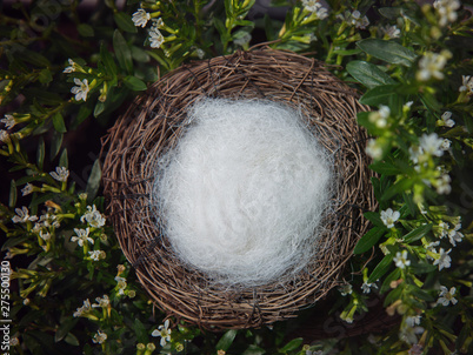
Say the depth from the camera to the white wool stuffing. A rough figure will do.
roughly 10 inches

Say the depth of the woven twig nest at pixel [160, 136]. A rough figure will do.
roughly 11 inches

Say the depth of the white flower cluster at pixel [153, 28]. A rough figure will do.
roughly 11 inches

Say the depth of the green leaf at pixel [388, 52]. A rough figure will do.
roughly 10 inches

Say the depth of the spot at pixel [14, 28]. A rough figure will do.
roughly 11 inches

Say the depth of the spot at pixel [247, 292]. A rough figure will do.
roughly 11 inches

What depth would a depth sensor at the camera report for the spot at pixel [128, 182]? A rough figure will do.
roughly 11 inches

